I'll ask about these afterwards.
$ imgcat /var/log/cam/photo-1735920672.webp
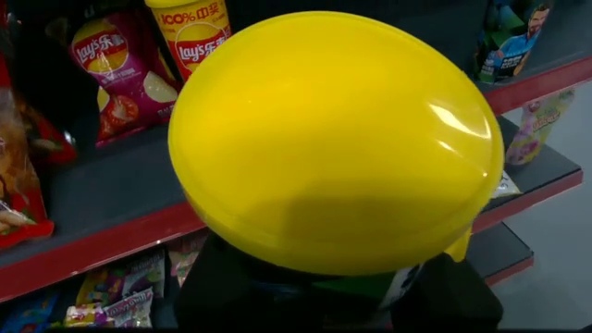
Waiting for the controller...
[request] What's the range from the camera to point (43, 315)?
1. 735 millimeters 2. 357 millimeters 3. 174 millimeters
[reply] 1
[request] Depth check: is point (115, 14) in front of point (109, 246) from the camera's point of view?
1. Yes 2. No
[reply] 2
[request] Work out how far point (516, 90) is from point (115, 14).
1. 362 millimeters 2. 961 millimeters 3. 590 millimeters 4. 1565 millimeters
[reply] 3
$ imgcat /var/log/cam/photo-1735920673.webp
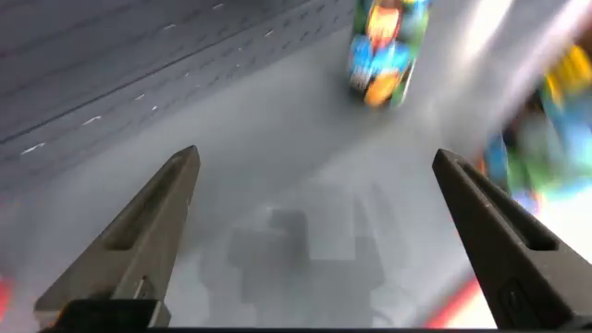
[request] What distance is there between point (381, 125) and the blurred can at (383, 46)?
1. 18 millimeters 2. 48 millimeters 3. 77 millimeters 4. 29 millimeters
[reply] 3
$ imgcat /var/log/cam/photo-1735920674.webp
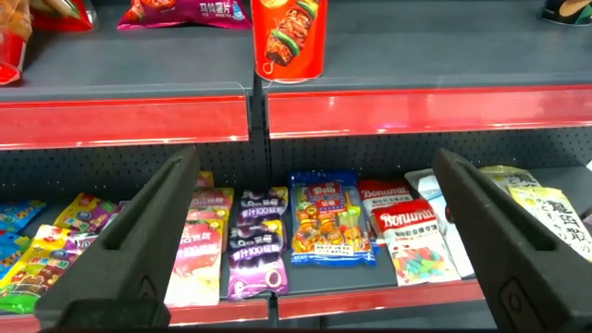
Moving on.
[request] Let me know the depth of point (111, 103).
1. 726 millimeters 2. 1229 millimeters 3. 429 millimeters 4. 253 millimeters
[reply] 4
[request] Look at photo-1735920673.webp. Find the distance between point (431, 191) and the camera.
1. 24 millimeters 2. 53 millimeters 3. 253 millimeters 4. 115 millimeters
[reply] 3
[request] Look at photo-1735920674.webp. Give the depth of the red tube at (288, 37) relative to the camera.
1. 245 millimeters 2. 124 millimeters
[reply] 1
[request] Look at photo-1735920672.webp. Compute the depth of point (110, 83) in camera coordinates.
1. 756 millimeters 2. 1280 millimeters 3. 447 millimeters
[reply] 3
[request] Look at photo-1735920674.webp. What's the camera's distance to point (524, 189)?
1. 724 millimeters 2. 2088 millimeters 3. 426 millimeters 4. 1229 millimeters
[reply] 1
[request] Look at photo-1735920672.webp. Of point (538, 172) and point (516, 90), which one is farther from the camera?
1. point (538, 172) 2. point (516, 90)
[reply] 1
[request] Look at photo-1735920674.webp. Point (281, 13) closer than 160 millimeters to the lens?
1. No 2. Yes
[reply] 1
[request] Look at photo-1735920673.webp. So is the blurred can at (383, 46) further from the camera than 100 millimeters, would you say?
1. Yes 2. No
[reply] 1
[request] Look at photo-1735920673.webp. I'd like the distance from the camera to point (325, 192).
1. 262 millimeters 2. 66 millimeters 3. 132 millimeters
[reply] 1
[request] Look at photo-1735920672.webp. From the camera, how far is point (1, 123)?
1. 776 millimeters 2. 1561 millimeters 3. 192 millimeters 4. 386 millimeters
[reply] 4
